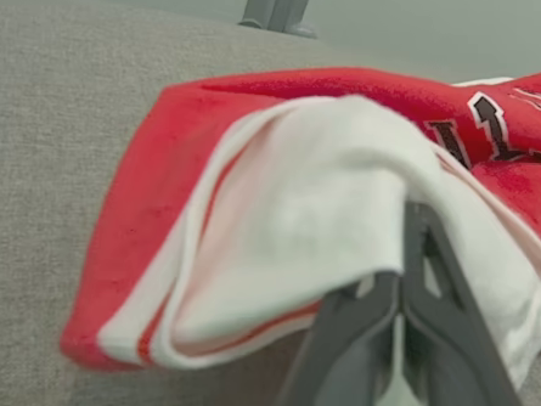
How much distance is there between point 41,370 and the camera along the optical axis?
0.170 meters

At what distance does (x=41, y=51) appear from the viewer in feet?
0.949

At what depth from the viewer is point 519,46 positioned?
2.566 feet

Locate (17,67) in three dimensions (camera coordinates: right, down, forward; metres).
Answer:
(-0.107, -0.059, 0.273)

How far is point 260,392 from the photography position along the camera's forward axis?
179 mm

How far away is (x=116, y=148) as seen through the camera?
0.247 meters

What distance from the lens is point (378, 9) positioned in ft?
2.327

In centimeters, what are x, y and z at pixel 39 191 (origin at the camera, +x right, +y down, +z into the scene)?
(-7.7, -0.4, 21.9)

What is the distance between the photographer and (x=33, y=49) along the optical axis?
0.947 ft

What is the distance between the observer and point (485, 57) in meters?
0.784

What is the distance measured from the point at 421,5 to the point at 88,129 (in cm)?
57.2

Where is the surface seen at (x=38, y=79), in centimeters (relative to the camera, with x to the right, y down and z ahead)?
(-9.7, -5.3, 26.9)

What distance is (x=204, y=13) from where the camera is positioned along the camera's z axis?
2.187ft
